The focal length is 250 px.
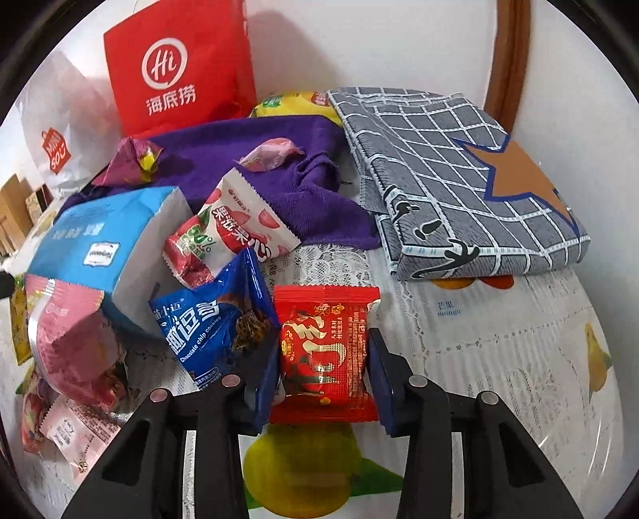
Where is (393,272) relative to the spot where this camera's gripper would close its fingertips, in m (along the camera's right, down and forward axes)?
(0.044, -0.036, 0.026)

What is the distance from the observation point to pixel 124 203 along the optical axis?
0.113 metres

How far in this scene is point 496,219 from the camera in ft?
0.542

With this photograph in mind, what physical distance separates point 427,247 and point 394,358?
0.065 meters

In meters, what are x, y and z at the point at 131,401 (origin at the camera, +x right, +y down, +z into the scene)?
(-0.113, 0.076, 0.095)

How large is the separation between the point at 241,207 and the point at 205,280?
0.049 meters

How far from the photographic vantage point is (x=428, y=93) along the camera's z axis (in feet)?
0.981

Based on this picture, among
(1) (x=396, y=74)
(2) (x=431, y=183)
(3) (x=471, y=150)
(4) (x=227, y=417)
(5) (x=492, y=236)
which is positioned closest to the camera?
(4) (x=227, y=417)

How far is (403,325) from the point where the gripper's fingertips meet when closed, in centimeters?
4.5

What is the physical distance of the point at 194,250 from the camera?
0.114 m

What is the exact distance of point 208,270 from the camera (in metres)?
0.121

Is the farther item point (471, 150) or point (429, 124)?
point (429, 124)

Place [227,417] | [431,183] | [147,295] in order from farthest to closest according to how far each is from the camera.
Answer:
[431,183], [147,295], [227,417]

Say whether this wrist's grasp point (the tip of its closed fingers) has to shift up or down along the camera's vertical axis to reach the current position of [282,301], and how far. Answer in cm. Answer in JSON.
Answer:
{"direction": "up", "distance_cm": 2.2}

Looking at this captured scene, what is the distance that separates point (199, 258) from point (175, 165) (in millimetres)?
236

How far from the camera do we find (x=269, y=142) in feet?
0.716

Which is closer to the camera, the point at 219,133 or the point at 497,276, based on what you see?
the point at 497,276

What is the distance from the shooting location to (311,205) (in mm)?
152

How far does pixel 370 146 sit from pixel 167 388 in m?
0.215

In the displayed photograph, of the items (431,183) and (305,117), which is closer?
(431,183)

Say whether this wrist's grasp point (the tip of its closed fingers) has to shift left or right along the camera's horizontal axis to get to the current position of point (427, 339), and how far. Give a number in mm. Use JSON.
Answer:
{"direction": "right", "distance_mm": 58}

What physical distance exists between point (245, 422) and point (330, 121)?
12.14 inches

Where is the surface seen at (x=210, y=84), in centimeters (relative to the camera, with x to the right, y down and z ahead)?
(-15.6, -25.7, 23.6)

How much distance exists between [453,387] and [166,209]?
0.189 metres

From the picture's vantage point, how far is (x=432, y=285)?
152mm

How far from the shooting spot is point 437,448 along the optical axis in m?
0.047

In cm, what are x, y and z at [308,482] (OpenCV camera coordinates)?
(-0.7, 9.5, 8.0)
